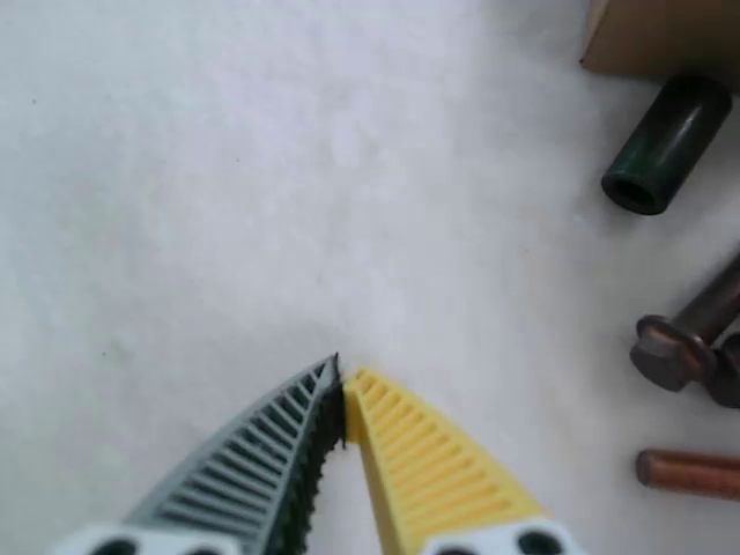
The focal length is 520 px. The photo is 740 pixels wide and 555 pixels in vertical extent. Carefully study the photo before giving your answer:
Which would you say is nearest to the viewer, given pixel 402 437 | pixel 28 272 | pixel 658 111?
pixel 402 437

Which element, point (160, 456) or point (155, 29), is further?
point (155, 29)

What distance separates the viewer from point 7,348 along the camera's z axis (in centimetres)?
16.2

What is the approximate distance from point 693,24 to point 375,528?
0.155m

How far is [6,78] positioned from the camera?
18.6 cm

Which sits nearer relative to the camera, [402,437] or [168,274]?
[402,437]

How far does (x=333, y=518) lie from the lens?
14.2 cm

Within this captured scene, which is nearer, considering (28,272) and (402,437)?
(402,437)

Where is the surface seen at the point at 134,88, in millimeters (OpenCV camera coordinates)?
(-81, -65, 180)

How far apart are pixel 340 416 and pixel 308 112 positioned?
10.1cm

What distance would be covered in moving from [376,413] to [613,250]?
0.088m

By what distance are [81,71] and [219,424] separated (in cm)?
13.3

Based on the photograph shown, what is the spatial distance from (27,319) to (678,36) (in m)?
0.205

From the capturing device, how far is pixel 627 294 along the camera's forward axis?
0.149m

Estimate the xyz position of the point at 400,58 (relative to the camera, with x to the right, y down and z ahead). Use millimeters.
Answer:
(10, -73, 174)

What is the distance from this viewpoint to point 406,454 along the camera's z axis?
0.099 m

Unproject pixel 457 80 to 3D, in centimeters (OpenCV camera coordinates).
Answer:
(2.8, -6.4, 17.0)

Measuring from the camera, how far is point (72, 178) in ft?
0.570

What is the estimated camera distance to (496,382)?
0.146 meters

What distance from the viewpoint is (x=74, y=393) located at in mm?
157

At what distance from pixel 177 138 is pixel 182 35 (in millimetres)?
40

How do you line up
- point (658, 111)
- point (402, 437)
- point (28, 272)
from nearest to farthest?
1. point (402, 437)
2. point (658, 111)
3. point (28, 272)

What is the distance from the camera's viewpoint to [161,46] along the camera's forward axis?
0.183 meters
